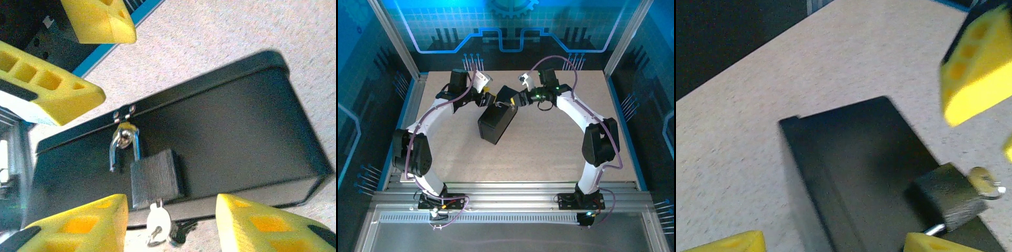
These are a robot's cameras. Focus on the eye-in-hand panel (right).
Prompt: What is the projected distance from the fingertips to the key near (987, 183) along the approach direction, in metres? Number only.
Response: 0.056

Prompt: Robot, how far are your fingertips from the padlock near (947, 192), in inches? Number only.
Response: 2.9

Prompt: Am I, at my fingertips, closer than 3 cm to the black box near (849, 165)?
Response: No

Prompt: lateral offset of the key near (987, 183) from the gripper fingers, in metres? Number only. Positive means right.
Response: 0.089

